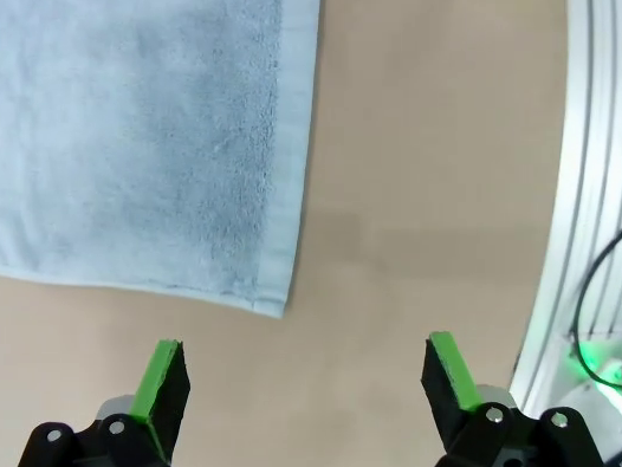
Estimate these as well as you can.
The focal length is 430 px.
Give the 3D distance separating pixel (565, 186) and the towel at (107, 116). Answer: 15.0 inches
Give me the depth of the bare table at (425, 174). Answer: 8.6 inches
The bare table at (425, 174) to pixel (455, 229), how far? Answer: 1.4 inches
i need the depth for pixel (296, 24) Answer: 7.8 inches
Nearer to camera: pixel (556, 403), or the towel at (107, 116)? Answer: The towel at (107, 116)
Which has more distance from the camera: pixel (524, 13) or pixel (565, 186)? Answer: Pixel (565, 186)
